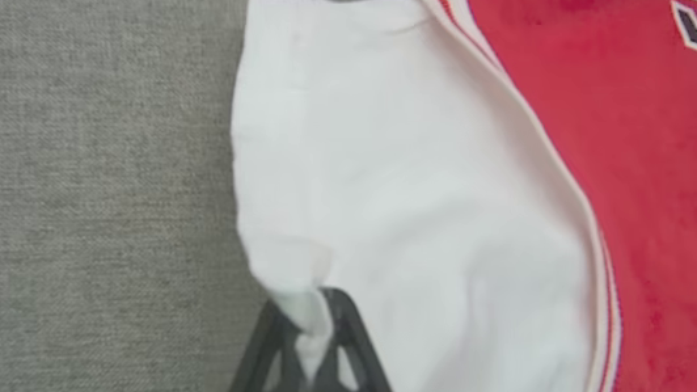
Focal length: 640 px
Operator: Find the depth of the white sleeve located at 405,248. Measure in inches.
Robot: around 6.6 inches
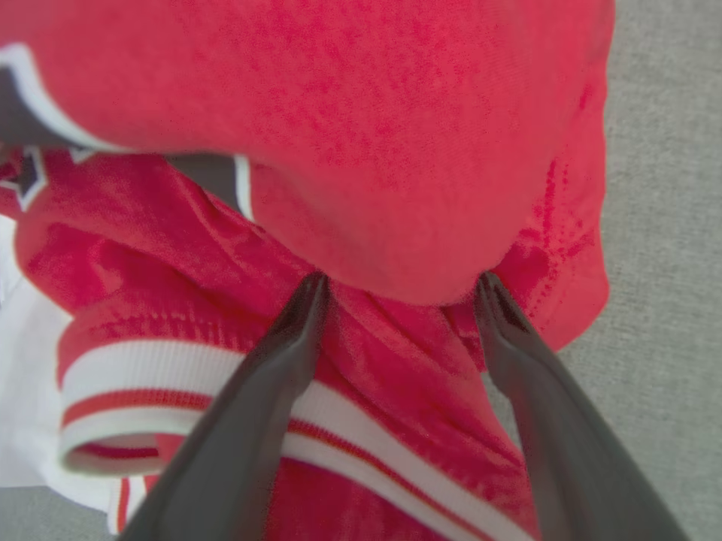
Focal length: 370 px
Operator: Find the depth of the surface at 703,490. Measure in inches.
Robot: around 4.2 inches
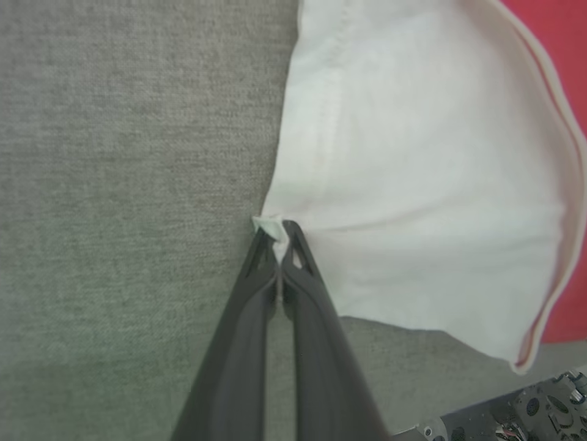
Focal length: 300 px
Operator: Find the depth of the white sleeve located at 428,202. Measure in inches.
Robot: around 4.5 inches
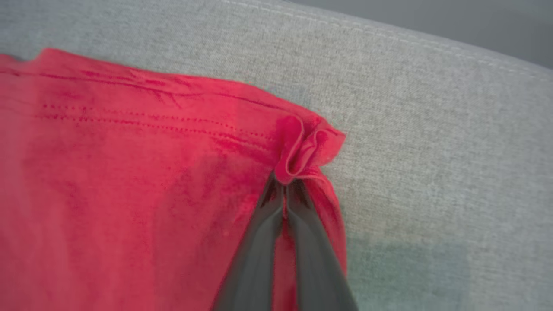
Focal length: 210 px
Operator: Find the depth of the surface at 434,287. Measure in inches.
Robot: around 3.5 inches
